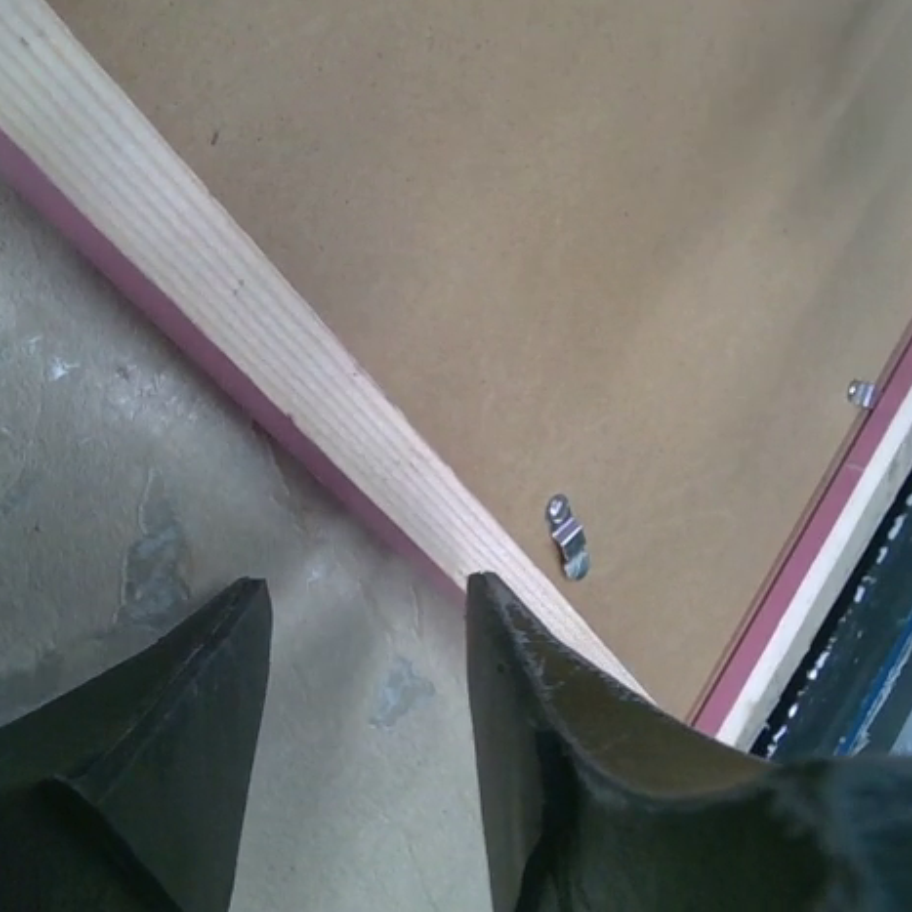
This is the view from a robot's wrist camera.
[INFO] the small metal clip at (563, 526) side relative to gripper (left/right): right
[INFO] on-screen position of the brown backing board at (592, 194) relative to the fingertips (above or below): above
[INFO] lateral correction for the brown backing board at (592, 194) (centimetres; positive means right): 4.6
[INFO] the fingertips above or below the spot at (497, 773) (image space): above
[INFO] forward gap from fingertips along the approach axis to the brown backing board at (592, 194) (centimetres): 8.0
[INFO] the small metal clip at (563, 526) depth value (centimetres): 20.1
